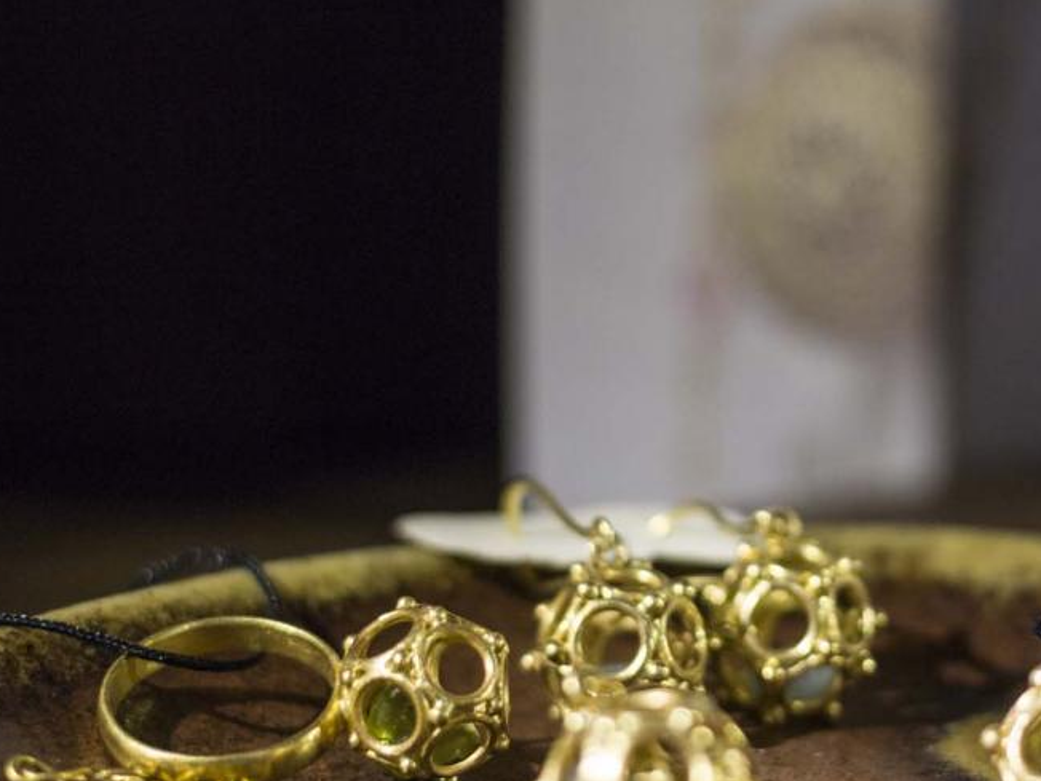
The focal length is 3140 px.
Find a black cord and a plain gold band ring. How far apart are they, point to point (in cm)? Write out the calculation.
Black cord: at (88, 638), depth ≈ 27.9 cm
Plain gold band ring: at (235, 759), depth ≈ 27.4 cm
Gap in the image plane ≈ 1.7 cm
Depth gap = 27.9 - 27.4 = 0.5 cm
Distance = √(gap in the image plane² + depth gap²) = √(1.7² + 0.5²) = 1.8 cm
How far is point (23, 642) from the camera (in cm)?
28.1
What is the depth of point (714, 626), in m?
0.300
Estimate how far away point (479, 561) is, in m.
0.321
